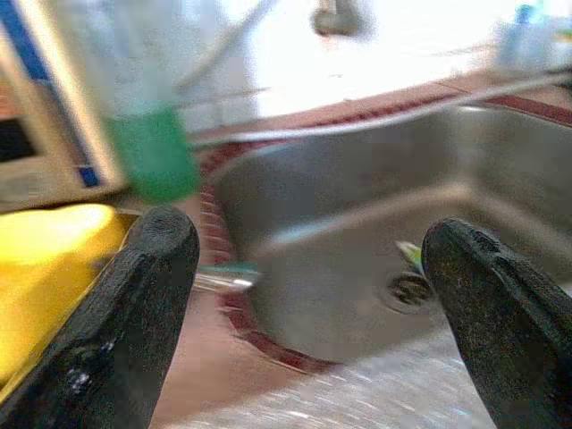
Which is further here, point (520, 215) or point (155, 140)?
point (520, 215)

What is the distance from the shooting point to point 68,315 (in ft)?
0.205

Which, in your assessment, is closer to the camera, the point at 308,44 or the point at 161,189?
the point at 161,189

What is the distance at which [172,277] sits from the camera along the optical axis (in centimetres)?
8.1

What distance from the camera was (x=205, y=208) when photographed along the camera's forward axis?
323mm

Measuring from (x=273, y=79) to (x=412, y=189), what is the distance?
0.257m

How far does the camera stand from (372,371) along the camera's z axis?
0.505ft

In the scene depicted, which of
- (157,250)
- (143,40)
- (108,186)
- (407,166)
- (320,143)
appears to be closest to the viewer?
(157,250)

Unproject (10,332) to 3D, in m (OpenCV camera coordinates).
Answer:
(-0.122, 0.052, 0.157)

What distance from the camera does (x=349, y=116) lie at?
481 millimetres

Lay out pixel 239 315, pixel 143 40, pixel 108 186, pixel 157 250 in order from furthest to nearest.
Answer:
1. pixel 108 186
2. pixel 143 40
3. pixel 239 315
4. pixel 157 250

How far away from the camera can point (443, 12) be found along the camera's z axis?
0.526 meters

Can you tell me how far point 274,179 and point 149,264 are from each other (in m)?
0.387

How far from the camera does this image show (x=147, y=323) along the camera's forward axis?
0.230 feet

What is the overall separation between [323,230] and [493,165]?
9.92 inches

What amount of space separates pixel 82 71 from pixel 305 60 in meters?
0.304

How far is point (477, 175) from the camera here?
0.517 meters

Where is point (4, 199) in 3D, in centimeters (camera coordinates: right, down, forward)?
(-23.2, -1.2, 29.3)

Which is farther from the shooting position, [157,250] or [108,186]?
[108,186]

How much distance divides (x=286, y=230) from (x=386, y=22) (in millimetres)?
325

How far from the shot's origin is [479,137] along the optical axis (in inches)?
19.44

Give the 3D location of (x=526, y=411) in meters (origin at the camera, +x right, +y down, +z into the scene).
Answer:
(0.043, 0.036, 0.065)
